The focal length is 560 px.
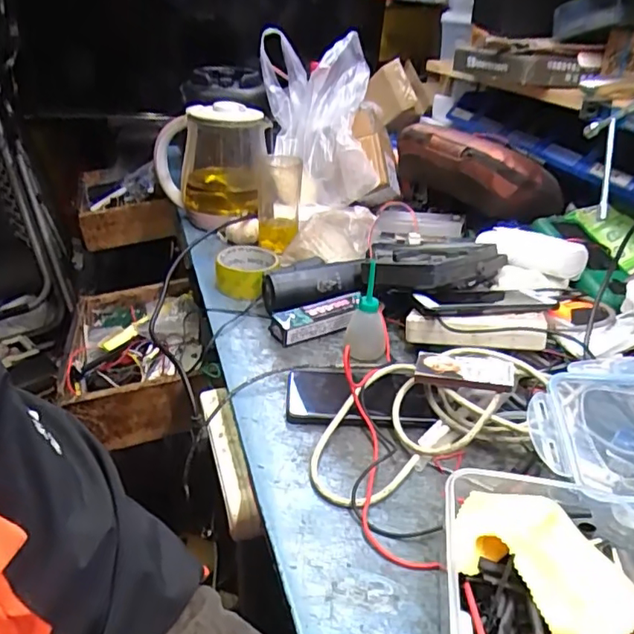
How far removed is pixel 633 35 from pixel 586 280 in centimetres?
34.6

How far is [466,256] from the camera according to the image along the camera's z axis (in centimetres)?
70.4

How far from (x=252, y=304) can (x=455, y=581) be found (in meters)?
0.465

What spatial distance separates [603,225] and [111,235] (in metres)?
1.097

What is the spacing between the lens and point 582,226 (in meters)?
0.886

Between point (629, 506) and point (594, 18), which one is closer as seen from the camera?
point (629, 506)

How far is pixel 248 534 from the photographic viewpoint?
51.3 cm

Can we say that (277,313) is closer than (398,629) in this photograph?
No

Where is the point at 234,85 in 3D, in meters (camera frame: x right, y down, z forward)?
(-0.149, -0.415, 1.013)

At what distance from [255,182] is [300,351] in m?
0.397

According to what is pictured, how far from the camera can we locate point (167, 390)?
761 millimetres

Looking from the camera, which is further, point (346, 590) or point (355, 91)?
point (355, 91)

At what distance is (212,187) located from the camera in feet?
3.208

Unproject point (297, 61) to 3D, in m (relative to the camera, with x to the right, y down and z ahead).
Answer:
(-0.029, -0.379, 0.836)

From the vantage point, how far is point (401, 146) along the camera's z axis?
0.928 m

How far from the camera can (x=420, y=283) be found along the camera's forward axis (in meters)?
0.662

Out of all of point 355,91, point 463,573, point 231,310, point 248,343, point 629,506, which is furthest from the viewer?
point 355,91

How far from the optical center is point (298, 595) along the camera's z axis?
39.4cm

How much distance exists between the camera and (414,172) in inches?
39.19

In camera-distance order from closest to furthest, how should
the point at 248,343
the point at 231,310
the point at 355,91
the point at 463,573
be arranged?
the point at 463,573, the point at 248,343, the point at 231,310, the point at 355,91

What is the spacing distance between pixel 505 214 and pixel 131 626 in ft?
2.623

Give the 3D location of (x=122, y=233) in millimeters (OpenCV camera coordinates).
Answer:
(-482, -207, 1395)

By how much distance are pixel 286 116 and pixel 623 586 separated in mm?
773
